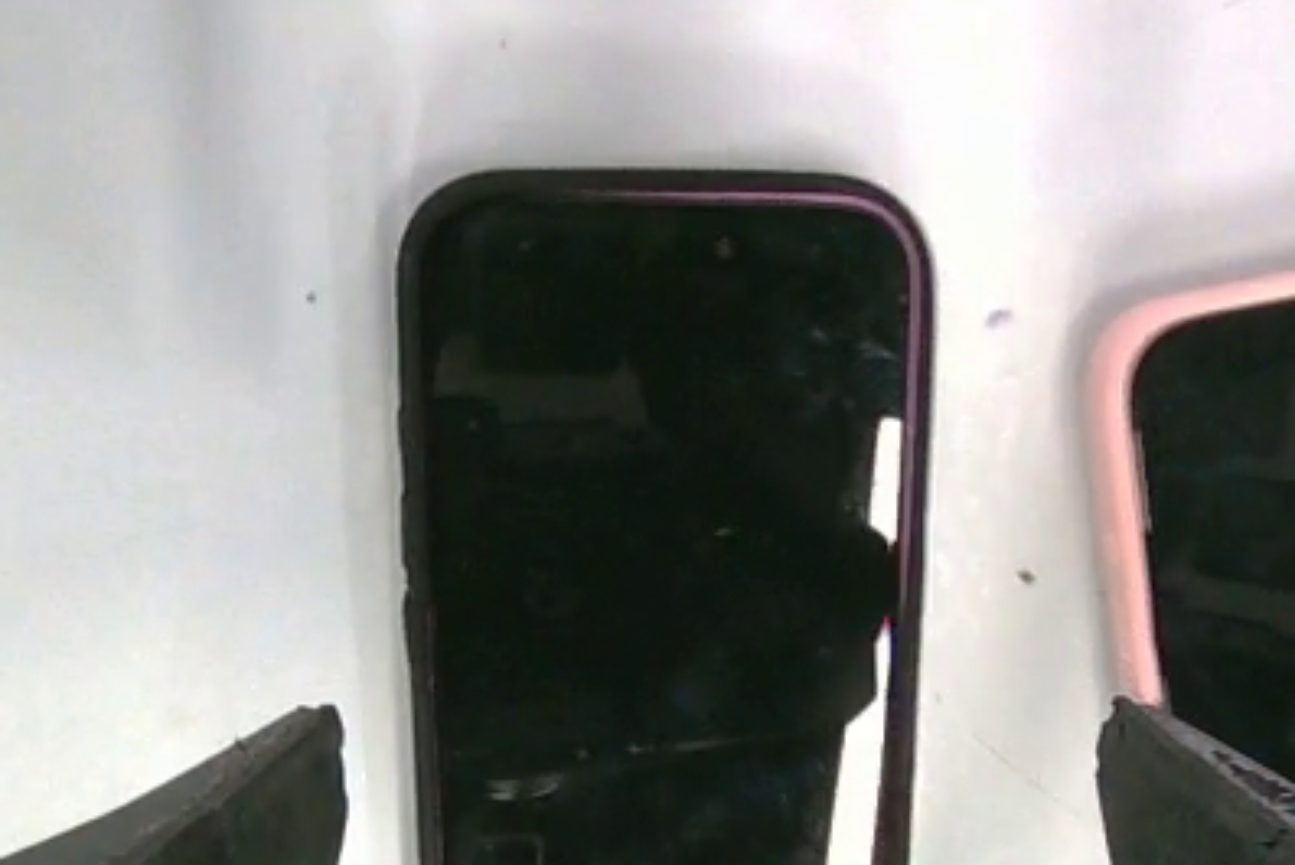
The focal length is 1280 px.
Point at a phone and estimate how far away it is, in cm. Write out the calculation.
Pixel: (667, 370)
Opposite edges: (412, 660), (914, 660)
Size in the image = 914 − 412 = 502 px
True size ≈ 7.4 cm
Depth = focal length × true size / size in the image = 1280 × 7.4 / 502 = 18.9 cm
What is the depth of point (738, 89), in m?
0.180
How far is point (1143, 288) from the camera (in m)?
0.193
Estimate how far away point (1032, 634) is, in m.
0.200
